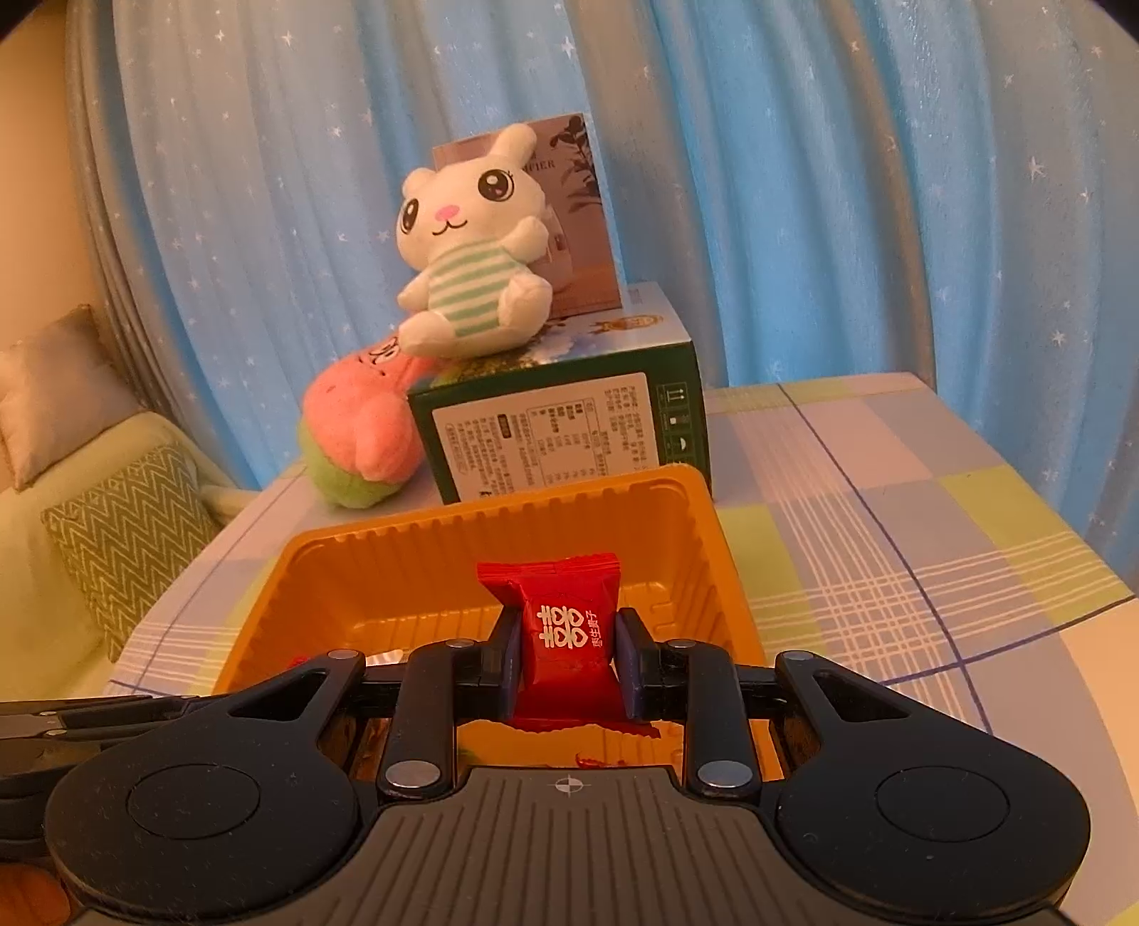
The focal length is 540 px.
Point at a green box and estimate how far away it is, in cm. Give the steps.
Location: (603, 393)
Edge pixels: (411, 405), (700, 381)
Size in pixels = sqrt((700 - 411)**2 + (405 - 381)**2) = 290 px
True size ~ 20.1 cm
Depth = focal length * true size / size in pixels = 540 * 20.1 / 290 = 37.4 cm
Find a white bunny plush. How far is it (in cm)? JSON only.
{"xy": [468, 226], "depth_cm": 34.0}
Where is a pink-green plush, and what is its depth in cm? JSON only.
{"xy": [357, 435], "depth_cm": 43.1}
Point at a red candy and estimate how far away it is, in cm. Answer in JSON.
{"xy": [567, 599], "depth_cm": 13.6}
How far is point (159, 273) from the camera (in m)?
0.941
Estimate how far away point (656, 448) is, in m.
0.366
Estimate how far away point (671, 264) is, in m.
0.539
